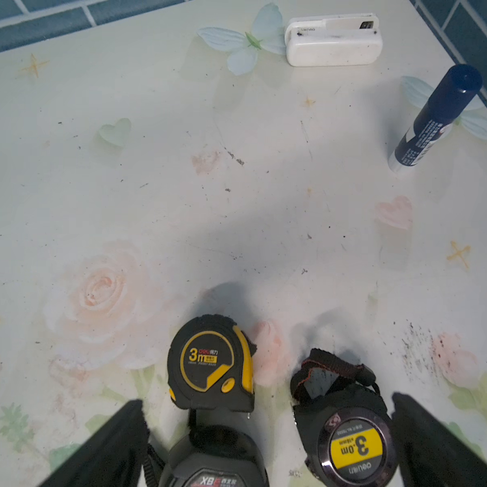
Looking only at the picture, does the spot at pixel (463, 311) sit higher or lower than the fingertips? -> Higher
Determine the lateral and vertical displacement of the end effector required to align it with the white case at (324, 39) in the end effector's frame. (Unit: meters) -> Right: 0.065 meters / up: 0.149 meters
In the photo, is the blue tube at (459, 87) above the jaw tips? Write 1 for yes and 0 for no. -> 1
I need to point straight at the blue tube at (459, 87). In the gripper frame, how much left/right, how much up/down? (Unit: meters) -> Right: 0.140 meters / up: 0.100 meters
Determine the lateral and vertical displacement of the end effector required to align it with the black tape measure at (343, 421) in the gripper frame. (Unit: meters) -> Right: 0.051 meters / down: 0.081 meters
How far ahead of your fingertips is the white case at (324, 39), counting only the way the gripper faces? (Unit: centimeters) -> 30.3 centimeters
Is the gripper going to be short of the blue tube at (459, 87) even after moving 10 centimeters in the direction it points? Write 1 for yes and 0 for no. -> 1
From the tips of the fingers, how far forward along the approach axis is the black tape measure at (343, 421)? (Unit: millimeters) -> 50 millimeters
